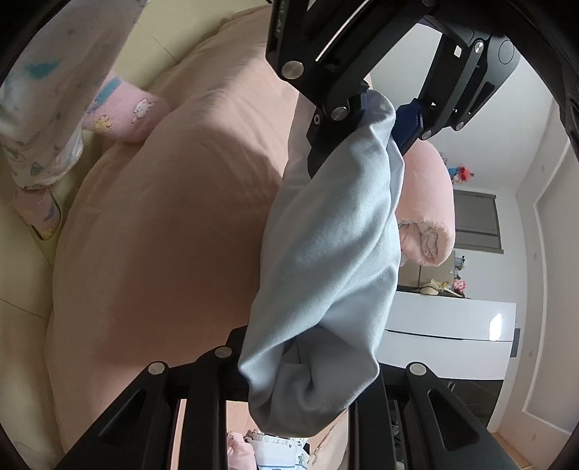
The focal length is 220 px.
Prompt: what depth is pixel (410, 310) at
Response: 71.4 inches.

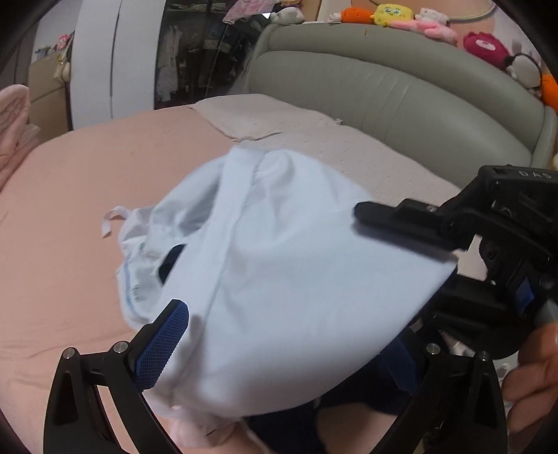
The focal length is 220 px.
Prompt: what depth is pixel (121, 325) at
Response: 6.6 inches.

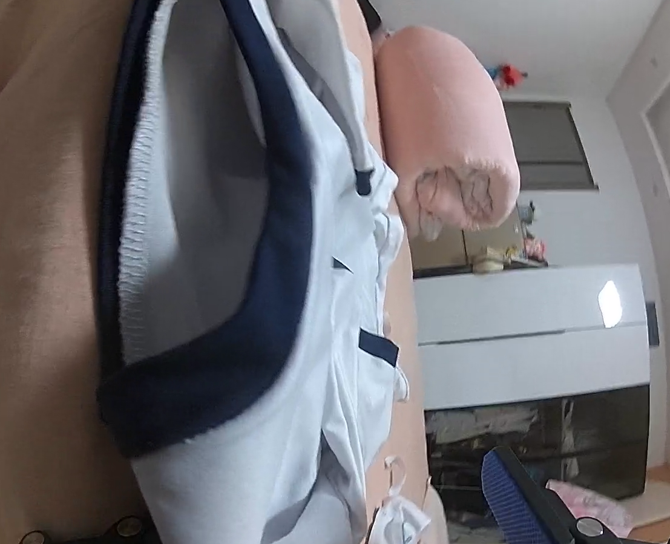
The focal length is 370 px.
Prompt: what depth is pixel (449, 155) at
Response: 34.6 inches.

